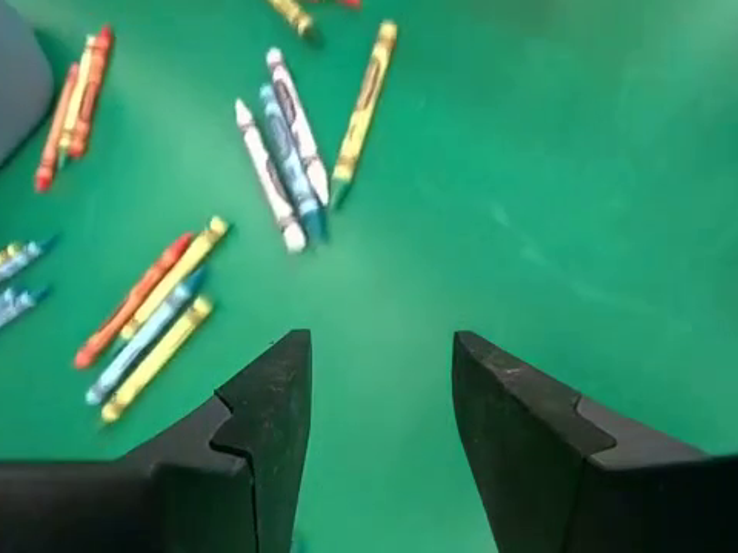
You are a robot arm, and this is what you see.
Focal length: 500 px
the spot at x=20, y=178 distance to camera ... 32.2 cm
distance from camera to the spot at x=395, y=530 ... 18.5 cm
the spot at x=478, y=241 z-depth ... 20.0 cm
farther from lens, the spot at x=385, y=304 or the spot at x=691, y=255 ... The spot at x=385, y=304
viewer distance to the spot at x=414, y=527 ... 18.3 cm
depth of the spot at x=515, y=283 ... 19.1 cm
